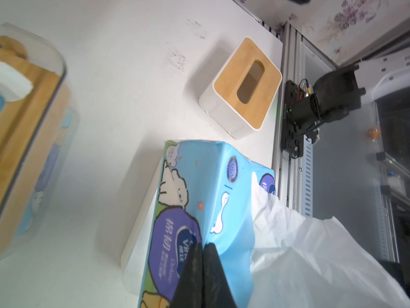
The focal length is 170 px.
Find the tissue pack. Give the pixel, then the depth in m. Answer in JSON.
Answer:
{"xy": [202, 200], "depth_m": 0.093}

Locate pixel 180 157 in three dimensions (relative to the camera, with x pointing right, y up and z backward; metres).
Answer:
(-0.016, -0.002, -0.111)

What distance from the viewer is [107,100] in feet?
0.873

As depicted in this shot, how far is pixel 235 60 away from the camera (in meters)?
0.334

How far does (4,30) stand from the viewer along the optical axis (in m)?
0.150

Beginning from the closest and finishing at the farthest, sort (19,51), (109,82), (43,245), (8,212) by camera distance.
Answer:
(8,212), (19,51), (43,245), (109,82)

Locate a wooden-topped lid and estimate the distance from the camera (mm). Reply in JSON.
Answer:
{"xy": [244, 87], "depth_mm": 332}

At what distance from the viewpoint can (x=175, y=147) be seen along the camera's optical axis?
0.386 ft

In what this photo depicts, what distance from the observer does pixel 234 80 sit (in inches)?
12.67

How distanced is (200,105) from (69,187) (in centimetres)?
24.0

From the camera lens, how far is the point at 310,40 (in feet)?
2.003

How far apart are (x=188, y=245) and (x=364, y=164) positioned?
76.8cm

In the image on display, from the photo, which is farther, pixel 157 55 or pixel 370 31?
pixel 370 31

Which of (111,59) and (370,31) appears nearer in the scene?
(111,59)

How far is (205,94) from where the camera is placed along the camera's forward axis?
1.054ft

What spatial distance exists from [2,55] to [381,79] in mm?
509

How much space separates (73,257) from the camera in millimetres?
212

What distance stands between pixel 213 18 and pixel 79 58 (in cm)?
30.8

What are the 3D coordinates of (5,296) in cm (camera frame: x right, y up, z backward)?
(-20.8, -13.9, -18.2)
